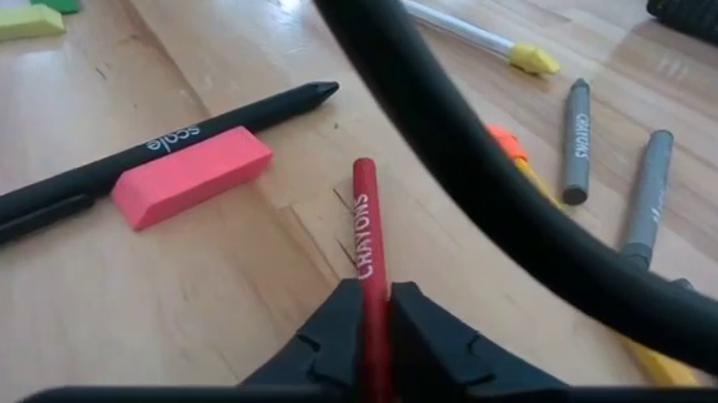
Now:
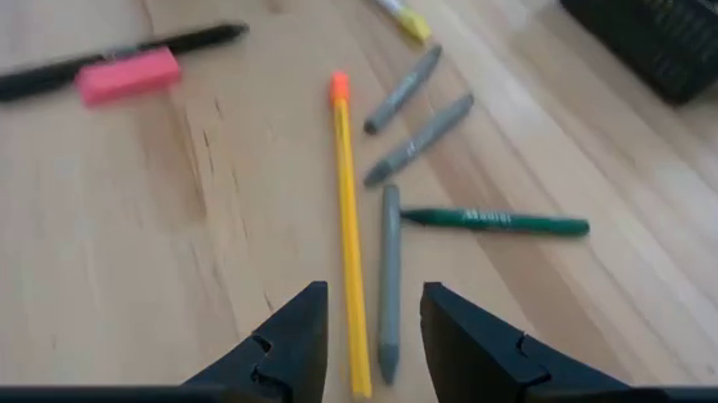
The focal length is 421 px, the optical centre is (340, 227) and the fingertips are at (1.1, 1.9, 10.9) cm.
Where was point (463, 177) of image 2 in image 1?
out of view
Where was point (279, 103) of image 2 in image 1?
[423, 177]
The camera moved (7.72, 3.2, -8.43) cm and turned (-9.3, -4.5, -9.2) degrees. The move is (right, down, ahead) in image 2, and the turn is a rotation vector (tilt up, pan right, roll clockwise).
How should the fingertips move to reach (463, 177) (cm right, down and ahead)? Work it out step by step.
In image 1: out of view, so can't triangulate
Estimated depth: about 21.0 cm
Right of the camera = (x - centre x) * depth / focal length = (463 - 340) * 21.0 / 421 = 6.1 cm
Down from the camera = (y - centre y) * depth / focal length = (177 - 227) * 21.0 / 421 = -2.5 cm
From the fingertips = (right, down, depth) - fingertips = (6.1, -2.5, 21.0) - (1.1, 1.9, 10.9) = (5.0, -4.4, 10.1) cm
Between the fingers? no
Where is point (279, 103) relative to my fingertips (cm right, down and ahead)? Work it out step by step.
In image 1: (423, 177)
Lens distortion: small
Corrected for the turn = (423, 177) rotated by (9.3, 4.5, 9.2) degrees = (474, 122)
Parallax in x = 474 - 279 = 195 px
Pixels from centre = 474 - 340 = 134 px
Depth = (focal length * move right - pixels from centre * move ahead) / parallax = (421 * 7.72 - 134 * (-8.43)) / 195 = (3250.12 - (-1129.62)) / 195 = 4379.74 / 195 = 22.5 cm
Right of the camera = (x - centre x) * depth / focal length = (279 - 340) * 22.5 / 421 = -3.3 cm
Down from the camera = (y - centre y) * depth / focal length = (103 - 227) * 22.5 / 421 = -6.6 cm
From the fingertips = (right, down, depth) - fingertips = (-3.3, -6.6, 22.5) - (1.1, 1.9, 10.9) = (-4.4, -8.5, 11.6) cm
Between the fingers? no
